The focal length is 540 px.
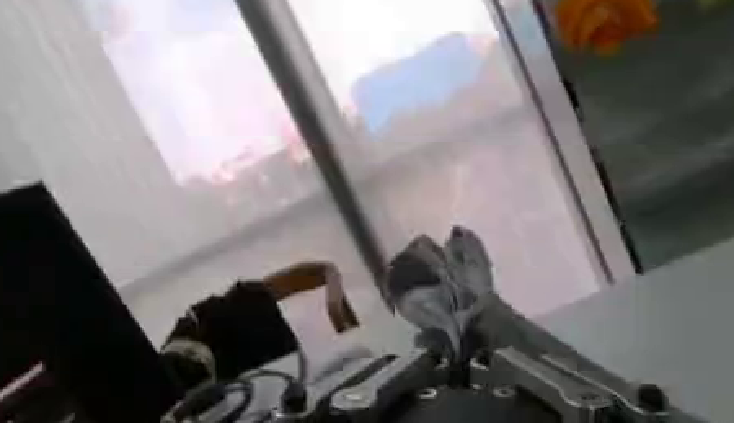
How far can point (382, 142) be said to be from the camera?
1.803m

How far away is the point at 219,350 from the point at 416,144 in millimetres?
887

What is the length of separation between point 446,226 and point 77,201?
135.3cm

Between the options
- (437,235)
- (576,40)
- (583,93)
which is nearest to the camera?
(576,40)

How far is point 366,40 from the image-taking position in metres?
1.725

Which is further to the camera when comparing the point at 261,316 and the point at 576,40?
the point at 261,316

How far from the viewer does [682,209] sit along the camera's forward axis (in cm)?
142.2

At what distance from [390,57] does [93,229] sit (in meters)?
1.274

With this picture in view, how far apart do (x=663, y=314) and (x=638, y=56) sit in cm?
108.9

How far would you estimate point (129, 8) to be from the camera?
73.25 inches

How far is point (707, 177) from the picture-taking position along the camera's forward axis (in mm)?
1384

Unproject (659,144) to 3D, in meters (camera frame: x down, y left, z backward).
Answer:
(-0.162, -0.707, -1.229)

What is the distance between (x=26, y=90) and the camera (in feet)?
6.581

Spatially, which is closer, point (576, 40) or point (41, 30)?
point (576, 40)

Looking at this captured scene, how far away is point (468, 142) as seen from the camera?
1.732 meters

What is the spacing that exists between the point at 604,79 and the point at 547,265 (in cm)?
66.1

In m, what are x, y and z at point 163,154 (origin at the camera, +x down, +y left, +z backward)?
(-0.202, 0.708, -1.974)

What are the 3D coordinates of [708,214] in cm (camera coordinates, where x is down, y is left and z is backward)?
(0.9, -95.8, -141.3)

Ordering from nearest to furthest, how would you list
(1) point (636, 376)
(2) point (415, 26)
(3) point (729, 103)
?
1. (1) point (636, 376)
2. (3) point (729, 103)
3. (2) point (415, 26)

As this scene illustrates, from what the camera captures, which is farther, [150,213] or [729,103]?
[150,213]

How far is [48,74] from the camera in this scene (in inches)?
77.77

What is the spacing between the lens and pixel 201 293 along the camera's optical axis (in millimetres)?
2086

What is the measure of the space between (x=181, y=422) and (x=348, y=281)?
1136 mm
